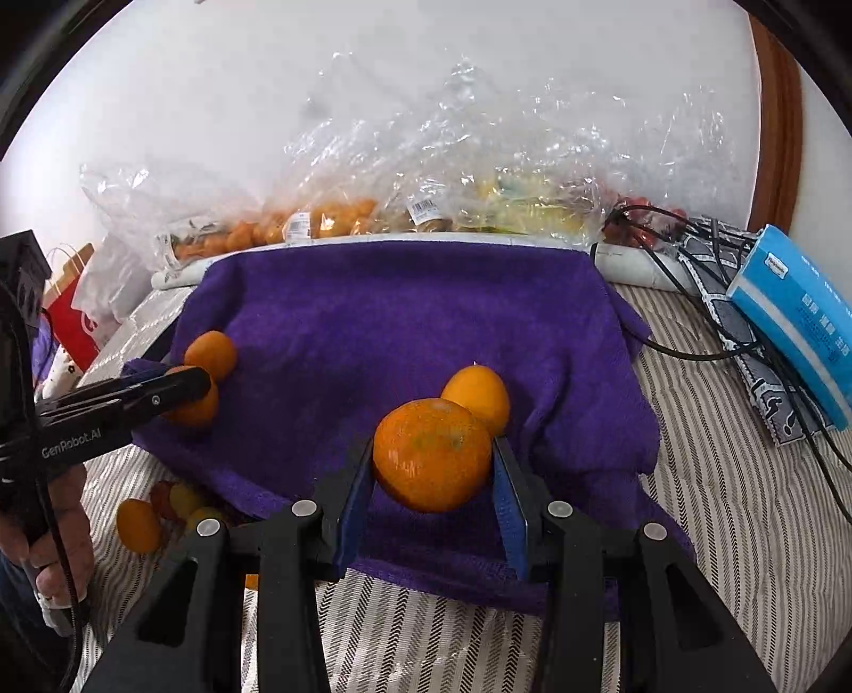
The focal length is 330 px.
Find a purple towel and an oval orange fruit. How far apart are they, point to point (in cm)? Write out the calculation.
Purple towel: pixel (338, 333), depth ≈ 22.2 cm
Oval orange fruit: pixel (430, 446), depth ≈ 10.2 cm
Difference in the image plane ≈ 8.0 cm
Depth difference = 22.2 - 10.2 = 12.0 cm
Total distance = √(difference in the image plane² + depth difference²) = √(8.0² + 12.0²) = 14.4 cm
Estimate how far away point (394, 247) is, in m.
0.245
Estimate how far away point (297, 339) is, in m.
0.224
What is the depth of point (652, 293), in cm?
22.6
